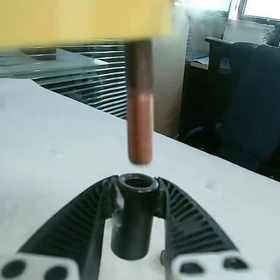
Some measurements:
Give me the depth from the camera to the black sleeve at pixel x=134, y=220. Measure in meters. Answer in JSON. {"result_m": 0.121}
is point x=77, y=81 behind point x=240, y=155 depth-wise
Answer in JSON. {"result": true}
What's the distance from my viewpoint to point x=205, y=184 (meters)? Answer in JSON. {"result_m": 0.393}
